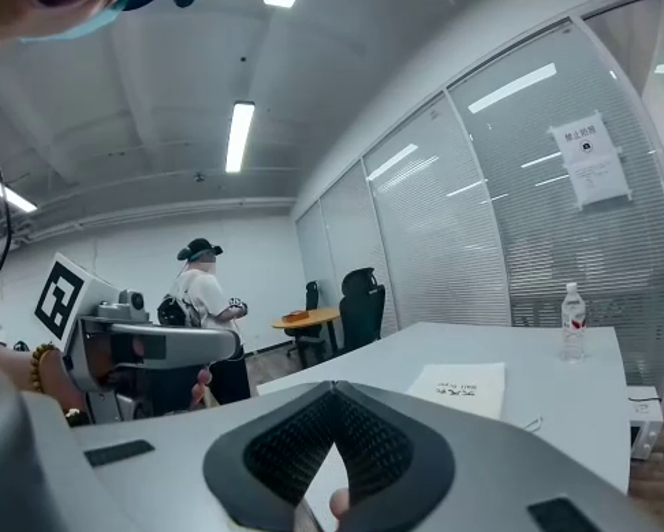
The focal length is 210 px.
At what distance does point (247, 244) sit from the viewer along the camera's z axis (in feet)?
11.953

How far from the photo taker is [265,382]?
2.265 meters

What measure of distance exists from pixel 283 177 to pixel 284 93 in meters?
1.772

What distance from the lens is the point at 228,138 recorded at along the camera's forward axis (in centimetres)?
202.9

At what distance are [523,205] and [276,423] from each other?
1.534m

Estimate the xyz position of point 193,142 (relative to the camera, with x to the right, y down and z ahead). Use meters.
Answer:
(-2.119, -1.922, 2.630)

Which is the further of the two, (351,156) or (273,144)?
(273,144)

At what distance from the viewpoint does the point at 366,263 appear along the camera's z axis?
2.335m

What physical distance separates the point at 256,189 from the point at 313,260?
1.777 metres

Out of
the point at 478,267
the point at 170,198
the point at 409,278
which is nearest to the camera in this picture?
the point at 478,267

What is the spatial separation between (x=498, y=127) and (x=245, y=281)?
3.802 metres

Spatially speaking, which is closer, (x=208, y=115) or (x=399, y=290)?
(x=399, y=290)

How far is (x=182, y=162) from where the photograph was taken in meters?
2.914

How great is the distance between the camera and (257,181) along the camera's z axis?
147.42 inches

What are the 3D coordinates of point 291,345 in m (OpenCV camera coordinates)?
(-0.745, 1.441, 3.574)

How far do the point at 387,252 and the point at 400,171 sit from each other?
0.778 metres

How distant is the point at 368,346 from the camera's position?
3.155 ft

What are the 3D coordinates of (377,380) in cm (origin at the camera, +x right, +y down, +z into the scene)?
(14.8, 37.0, 59.9)

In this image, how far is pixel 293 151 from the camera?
345.5 cm

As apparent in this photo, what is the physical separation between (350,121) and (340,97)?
450 mm

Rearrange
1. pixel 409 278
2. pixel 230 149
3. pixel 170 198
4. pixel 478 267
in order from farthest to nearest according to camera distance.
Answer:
pixel 170 198 → pixel 230 149 → pixel 409 278 → pixel 478 267

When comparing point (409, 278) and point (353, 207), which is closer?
point (409, 278)

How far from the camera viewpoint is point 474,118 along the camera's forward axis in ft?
3.601
